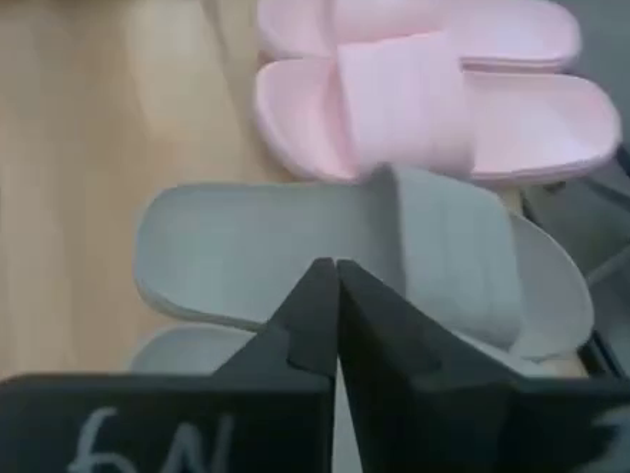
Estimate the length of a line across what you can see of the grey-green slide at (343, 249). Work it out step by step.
Physical size: about 24.9 cm
Edge pixels: (139, 229), (581, 274)
Apparent size = sqrt((581 - 139)^2 + (274 - 229)^2) = 444 px
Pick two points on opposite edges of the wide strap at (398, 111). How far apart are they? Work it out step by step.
Physical size: about 7.0 cm
Edge pixels: (347, 118), (467, 102)
Apparent size = sqrt((467 - 347)^2 + (118 - 102)^2) = 121 px
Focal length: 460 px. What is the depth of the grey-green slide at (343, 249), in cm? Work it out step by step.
Distance = focal length * physical size / apparent size = 460 * 24.9 / 444 = 25.8 cm
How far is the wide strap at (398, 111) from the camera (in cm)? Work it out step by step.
Distance = focal length * physical size / apparent size = 460 * 7.0 / 121 = 26.6 cm
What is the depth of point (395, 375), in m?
0.064
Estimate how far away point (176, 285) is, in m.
0.234
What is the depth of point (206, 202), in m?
0.252
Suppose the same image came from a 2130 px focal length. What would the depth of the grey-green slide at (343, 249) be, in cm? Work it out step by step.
Distance = focal length * physical size / apparent size = 2130 * 24.9 / 444 = 119.5 cm
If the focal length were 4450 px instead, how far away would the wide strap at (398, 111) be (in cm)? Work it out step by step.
Distance = focal length * physical size / apparent size = 4450 * 7.0 / 121 = 257.4 cm
